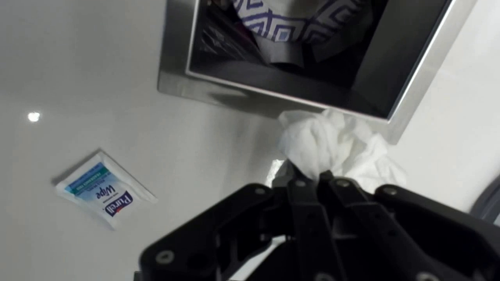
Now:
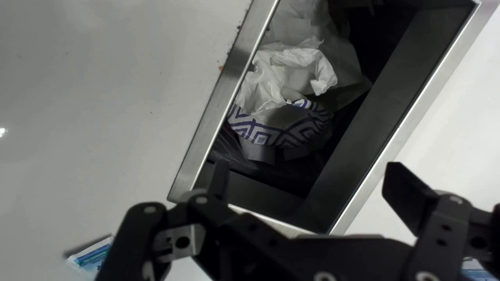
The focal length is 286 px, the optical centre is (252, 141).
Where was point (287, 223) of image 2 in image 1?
[332, 106]
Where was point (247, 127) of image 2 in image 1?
[264, 20]
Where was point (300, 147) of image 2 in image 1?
[333, 39]
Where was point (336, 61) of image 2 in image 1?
out of view
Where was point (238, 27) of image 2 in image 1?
out of view
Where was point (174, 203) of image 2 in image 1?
[170, 95]
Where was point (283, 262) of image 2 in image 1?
on the gripper
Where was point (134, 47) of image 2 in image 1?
out of view
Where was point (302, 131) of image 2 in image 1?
[333, 15]
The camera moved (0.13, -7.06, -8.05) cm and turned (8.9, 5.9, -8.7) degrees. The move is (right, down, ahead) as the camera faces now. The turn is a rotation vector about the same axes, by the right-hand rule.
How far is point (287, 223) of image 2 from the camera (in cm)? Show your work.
Same point in image 1: (332, 106)
Lens distortion: small
Corrected for the turn = (332, 106) rotated by (-8.9, -5.9, 8.7) degrees = (302, 161)
Parallax in y = 161 − 223 = -62 px
Pixels from centre = 161 − 141 = 20 px
Depth = (focal length × move down − pixels from centre × move ahead) / parallax = (286 × (-7.06) − 20 × (-8.05)) / (-62) = (-2019.16 − (-161)) / (-62) = -1858.16 / (-62) = 30.0 cm
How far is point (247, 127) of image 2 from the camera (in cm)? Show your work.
Same point in image 1: (264, 20)
Lens distortion: small
Corrected for the turn = (264, 20) rotated by (-8.9, -5.9, 8.7) degrees = (249, 70)
Parallax in y = 70 − 127 = -57 px
Pixels from centre = 70 − 141 = -71 px
Depth = (focal length × move down − pixels from centre × move ahead) / parallax = (286 × (-7.06) − (-71) × (-8.05)) / (-57) = (-2019.16 − 571.55) / (-57) = -2590.71 / (-57) = 45.5 cm
